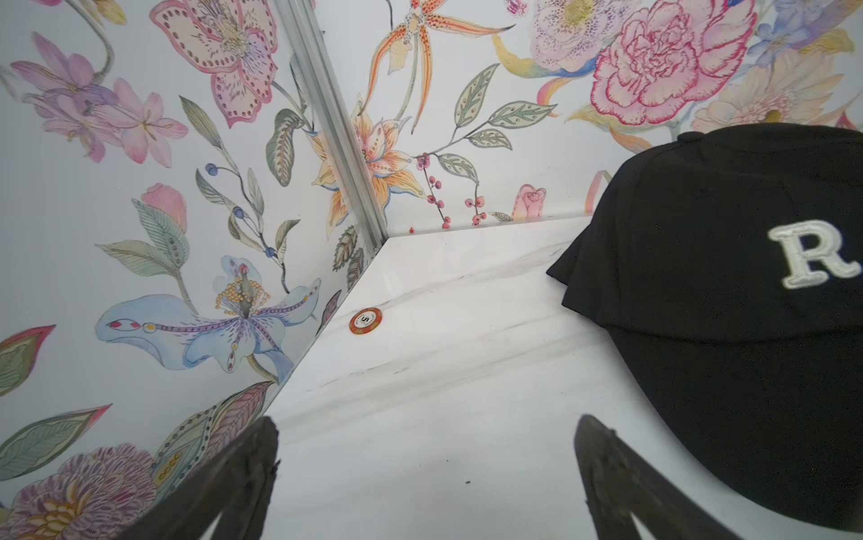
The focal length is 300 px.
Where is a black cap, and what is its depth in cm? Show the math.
Position in the image: (711, 265)
Edge pixels: (705, 135), (705, 466)
Apparent span = 466 - 135 = 331 px
Physical span ≈ 20.7 cm
Distance from the camera = focal length * physical span / apparent span = 300 * 20.7 / 331 = 18.8 cm
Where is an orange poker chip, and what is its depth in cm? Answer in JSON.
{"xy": [366, 319], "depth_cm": 35.1}
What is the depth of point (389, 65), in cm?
43.6
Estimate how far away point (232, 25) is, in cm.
34.4
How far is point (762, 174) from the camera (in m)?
0.180
